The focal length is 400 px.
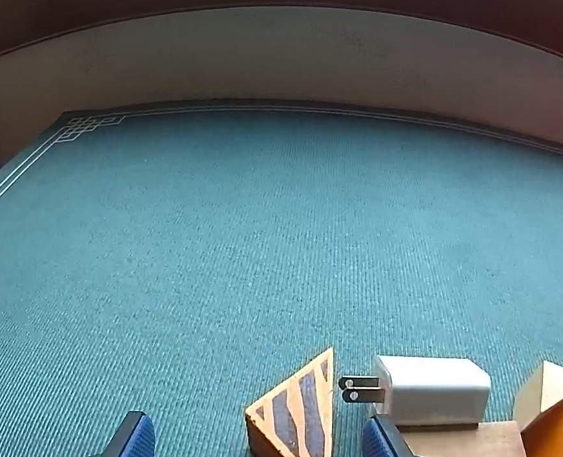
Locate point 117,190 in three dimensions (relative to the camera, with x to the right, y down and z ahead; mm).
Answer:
(-129, -34, 299)

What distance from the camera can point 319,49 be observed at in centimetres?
42.9

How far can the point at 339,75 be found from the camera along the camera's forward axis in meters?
0.444

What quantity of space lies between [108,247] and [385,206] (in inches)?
7.52

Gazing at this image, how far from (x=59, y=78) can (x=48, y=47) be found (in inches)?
1.91

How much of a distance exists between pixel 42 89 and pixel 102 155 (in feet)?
0.720

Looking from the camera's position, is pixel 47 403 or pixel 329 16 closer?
pixel 47 403

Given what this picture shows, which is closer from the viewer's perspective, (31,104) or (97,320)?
(97,320)

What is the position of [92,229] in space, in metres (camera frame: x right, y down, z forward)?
(-0.131, -0.004, 0.257)

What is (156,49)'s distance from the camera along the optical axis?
433 millimetres

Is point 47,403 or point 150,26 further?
point 150,26

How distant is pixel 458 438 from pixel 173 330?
0.457 ft

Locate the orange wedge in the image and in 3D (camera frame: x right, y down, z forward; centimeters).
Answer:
(296, 441), at (0.5, 6.6, 11.2)

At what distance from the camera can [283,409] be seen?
0.121 meters

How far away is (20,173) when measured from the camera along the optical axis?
34.2 cm

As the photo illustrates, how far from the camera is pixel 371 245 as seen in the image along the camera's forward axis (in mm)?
242

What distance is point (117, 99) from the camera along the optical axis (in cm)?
46.8

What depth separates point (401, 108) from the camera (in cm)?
45.8
